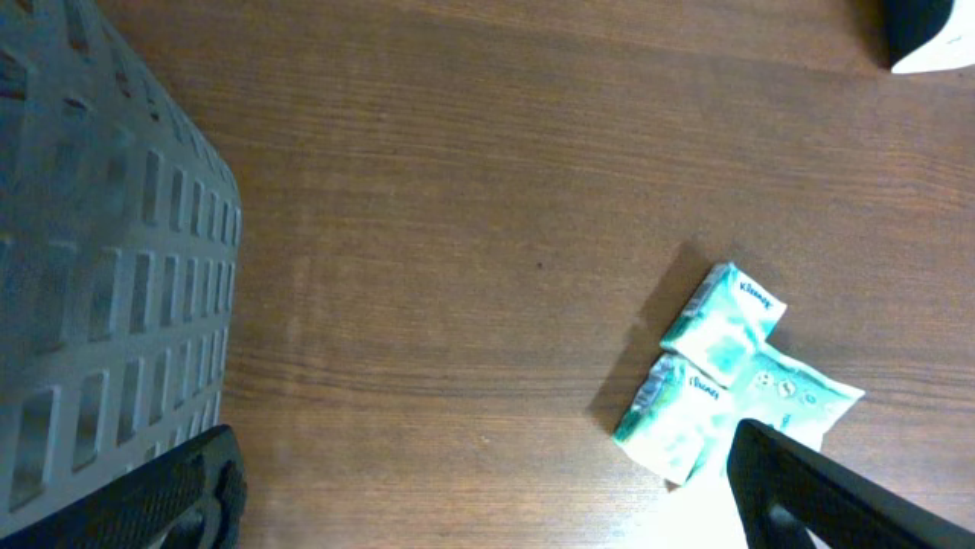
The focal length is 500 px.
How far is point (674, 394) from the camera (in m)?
0.339
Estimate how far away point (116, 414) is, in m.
0.159
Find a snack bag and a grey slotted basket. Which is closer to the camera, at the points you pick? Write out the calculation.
Snack bag: at (728, 317), depth: about 34.4 cm
Grey slotted basket: at (119, 199), depth: about 14.8 cm
Comparison: 14.8 < 34.4
Answer: grey slotted basket
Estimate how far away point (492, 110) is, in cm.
35.5
